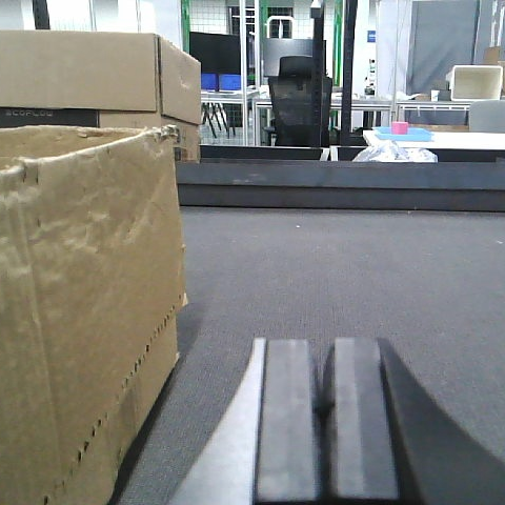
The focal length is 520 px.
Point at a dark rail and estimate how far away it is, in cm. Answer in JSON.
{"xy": [405, 189], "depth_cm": 93.3}
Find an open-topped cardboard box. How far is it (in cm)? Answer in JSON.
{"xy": [80, 305], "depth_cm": 25.9}
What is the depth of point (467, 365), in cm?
44.5
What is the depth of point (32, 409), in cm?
21.9
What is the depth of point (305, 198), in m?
0.936
